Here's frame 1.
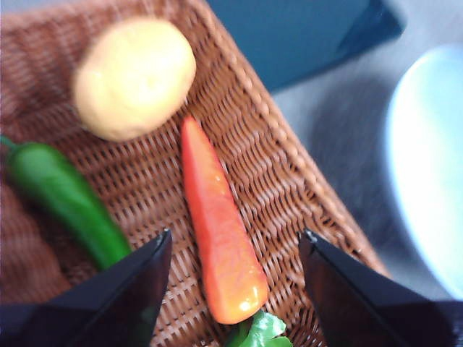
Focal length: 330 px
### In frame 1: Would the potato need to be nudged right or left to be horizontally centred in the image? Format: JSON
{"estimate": "right"}

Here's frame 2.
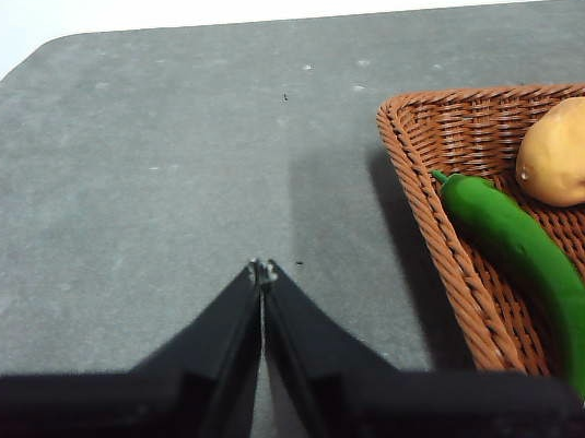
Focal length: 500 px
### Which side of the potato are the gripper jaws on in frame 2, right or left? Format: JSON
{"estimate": "left"}

